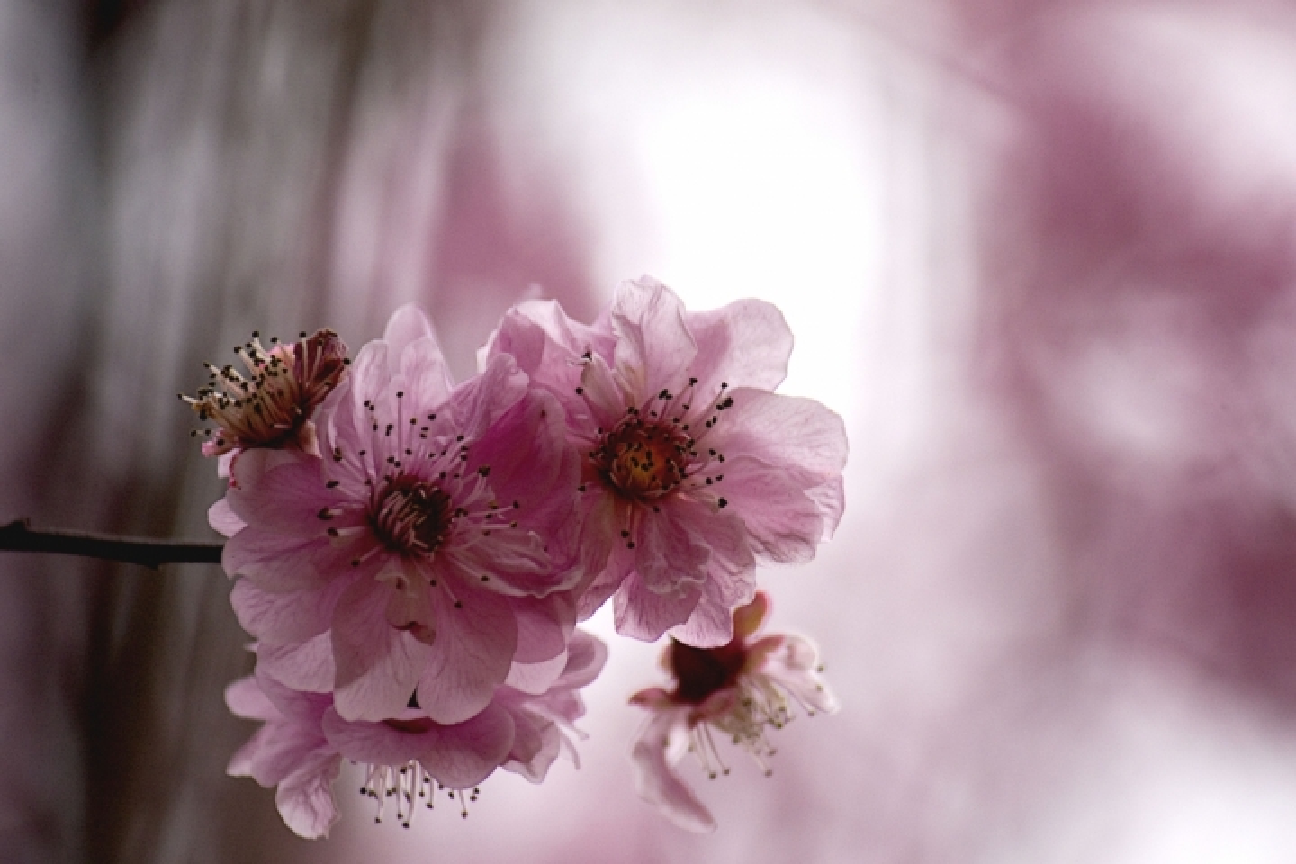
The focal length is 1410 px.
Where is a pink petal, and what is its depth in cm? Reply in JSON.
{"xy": [373, 656], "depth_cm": 10.7}
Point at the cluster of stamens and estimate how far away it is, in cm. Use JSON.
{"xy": [414, 492], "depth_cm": 11.1}
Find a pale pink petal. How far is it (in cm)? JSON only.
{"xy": [429, 744], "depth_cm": 11.2}
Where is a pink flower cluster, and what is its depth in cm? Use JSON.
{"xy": [501, 533], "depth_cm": 10.9}
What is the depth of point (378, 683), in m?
0.107
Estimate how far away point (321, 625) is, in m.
0.108
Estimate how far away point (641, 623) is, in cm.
11.3
